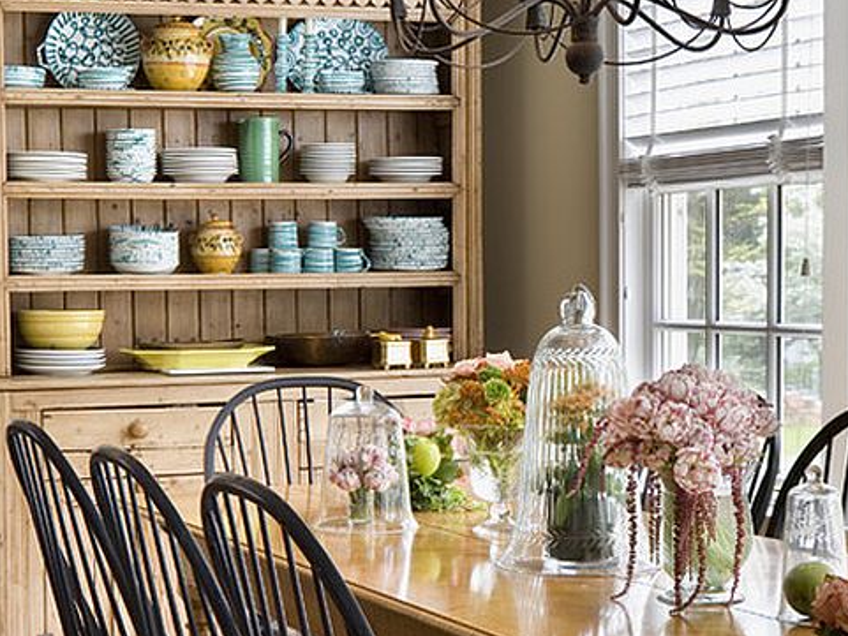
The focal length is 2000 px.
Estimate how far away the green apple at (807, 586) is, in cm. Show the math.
Edge pixels: (824, 562), (794, 616)
True span ≈ 8.7 cm
Span in the image = √((824 - 794)² + (616 - 562)²) = 62 px
Depth = focal length × true span / span in the image = 2000 × 8.7 / 62 = 280.6 cm
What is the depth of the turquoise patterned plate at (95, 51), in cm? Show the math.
Edge pixels: (36, 50), (141, 50)
True span ≈ 31.7 cm
Span in the image = 141 - 36 = 105 px
Depth = focal length × true span / span in the image = 2000 × 31.7 / 105 = 603.8 cm
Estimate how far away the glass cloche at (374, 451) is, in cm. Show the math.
Edge pixels: (359, 387), (373, 530)
True span ≈ 27.0 cm
Span in the image = √((373 - 359)² + (530 - 387)²) = 144 px
Depth = focal length × true span / span in the image = 2000 × 27.0 / 144 = 375.0 cm
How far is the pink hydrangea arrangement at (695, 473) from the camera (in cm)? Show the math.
Edge pixels: (687, 364), (687, 610)
True span ≈ 35.5 cm
Span in the image = 610 - 364 = 246 px
Depth = focal length × true span / span in the image = 2000 × 35.5 / 246 = 288.6 cm
